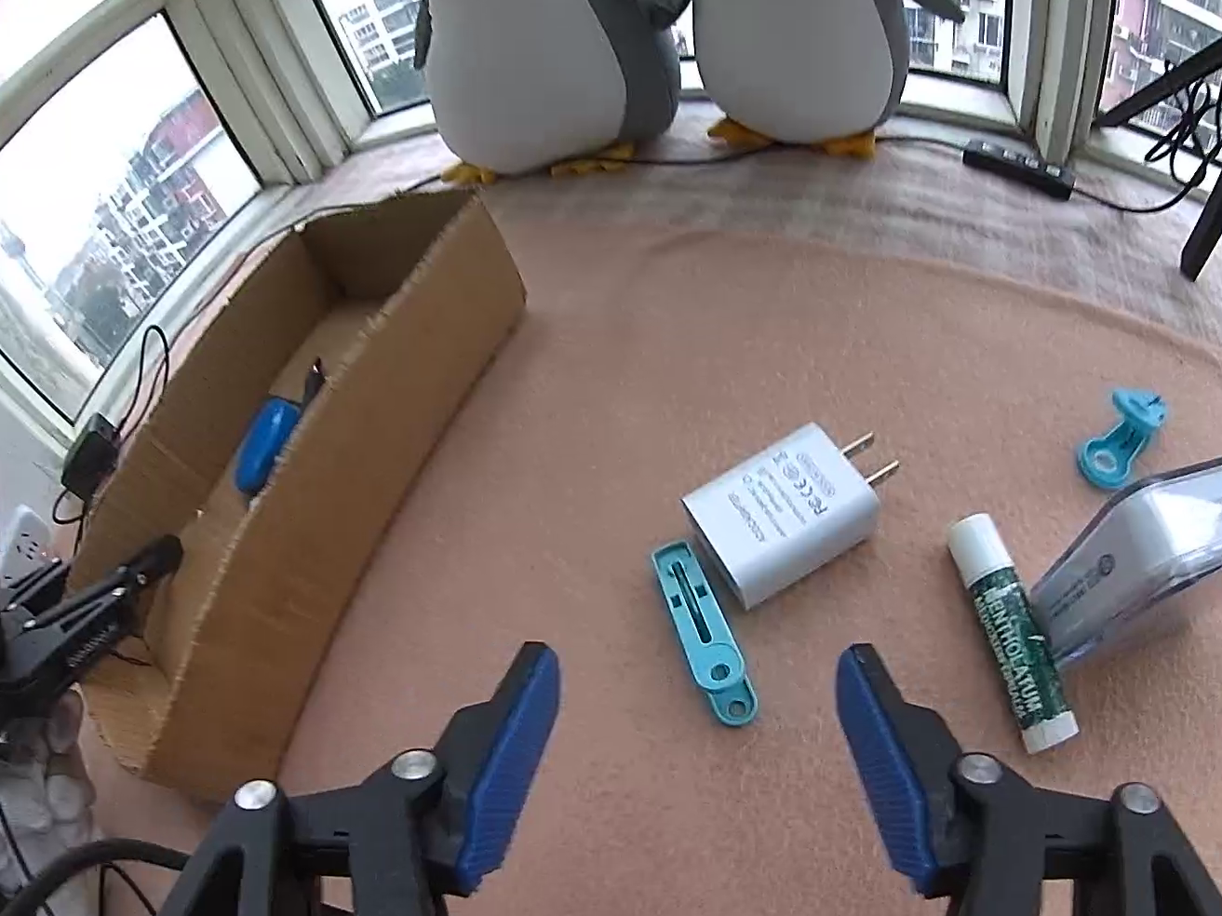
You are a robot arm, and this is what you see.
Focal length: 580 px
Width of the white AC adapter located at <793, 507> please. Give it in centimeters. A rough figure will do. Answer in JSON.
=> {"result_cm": 5}
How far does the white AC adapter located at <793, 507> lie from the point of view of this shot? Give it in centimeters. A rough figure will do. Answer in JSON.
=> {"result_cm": 16}
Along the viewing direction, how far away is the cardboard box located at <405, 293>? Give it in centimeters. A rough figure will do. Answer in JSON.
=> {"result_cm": 17}
